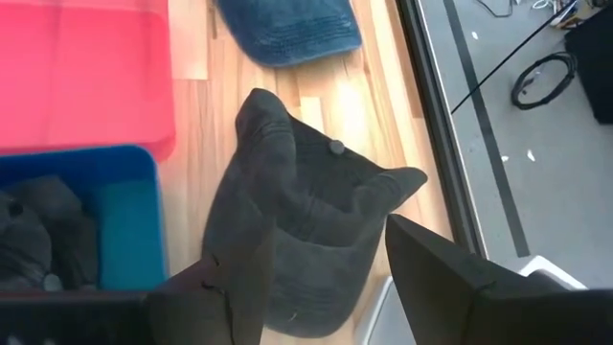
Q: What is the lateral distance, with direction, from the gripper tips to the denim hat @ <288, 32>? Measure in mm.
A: left: 29 mm
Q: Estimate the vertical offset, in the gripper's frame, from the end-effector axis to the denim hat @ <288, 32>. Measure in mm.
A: up: 82 mm
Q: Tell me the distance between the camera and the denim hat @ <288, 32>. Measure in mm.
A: 338 mm
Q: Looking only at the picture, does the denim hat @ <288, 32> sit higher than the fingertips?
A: yes
